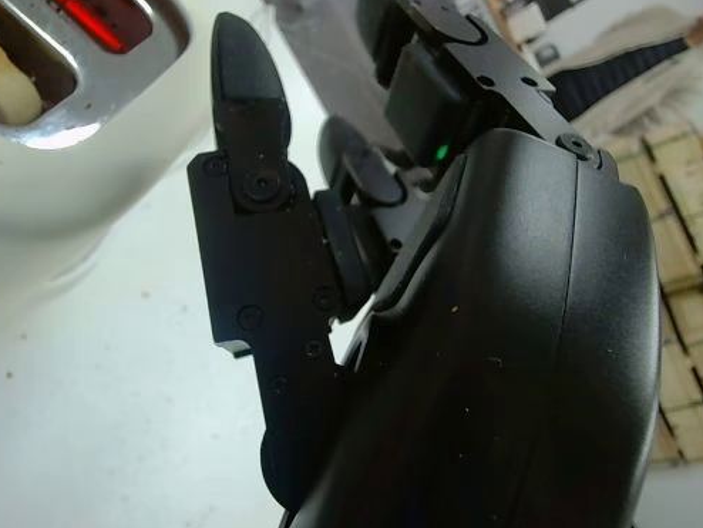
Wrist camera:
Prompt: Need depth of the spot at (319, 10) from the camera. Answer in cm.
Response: 217.1 centimetres

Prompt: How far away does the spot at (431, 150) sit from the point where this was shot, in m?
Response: 0.097 metres

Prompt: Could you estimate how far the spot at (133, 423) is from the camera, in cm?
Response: 24.6 centimetres

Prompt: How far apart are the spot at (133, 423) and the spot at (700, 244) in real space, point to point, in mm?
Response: 3016 millimetres

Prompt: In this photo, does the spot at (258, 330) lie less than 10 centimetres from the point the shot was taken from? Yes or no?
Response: yes

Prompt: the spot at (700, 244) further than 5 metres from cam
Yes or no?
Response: no

